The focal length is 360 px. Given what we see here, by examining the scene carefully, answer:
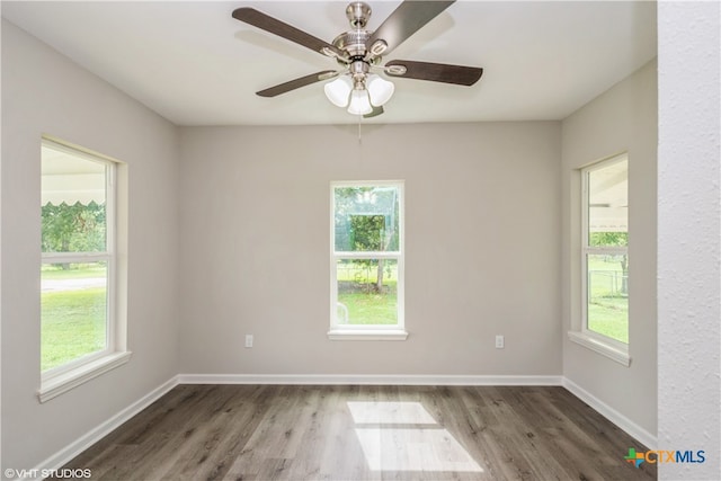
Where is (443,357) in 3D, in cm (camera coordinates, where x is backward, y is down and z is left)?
(-358, 115, -81)

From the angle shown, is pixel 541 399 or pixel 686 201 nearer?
pixel 686 201

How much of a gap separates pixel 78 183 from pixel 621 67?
12.6 feet

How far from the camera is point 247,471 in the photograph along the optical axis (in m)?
2.22

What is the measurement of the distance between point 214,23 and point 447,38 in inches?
51.5

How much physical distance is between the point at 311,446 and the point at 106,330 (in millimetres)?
1829

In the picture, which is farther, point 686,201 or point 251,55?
point 251,55

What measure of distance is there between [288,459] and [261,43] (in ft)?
8.49

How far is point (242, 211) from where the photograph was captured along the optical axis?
12.0 feet

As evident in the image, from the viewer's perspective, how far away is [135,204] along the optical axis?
9.90 ft

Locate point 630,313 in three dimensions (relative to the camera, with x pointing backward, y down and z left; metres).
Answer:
(-2.63, 0.53, -1.95)

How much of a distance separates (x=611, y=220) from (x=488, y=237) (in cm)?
101

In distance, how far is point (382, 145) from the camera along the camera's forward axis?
362 centimetres

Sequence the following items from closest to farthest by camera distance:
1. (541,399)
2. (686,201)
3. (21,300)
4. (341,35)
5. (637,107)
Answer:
(686,201)
(341,35)
(21,300)
(637,107)
(541,399)

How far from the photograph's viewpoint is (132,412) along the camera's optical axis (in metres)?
2.93

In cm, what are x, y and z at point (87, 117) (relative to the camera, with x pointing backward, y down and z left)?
(-249, -84, 187)

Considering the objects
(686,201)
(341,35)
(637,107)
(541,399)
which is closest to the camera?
(686,201)

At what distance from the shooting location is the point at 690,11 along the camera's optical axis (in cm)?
41

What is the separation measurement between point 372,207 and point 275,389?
2000 mm

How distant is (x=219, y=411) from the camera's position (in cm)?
302

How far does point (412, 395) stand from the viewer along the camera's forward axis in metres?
3.30

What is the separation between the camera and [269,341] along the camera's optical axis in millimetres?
3627

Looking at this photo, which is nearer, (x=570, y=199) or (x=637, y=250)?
(x=637, y=250)
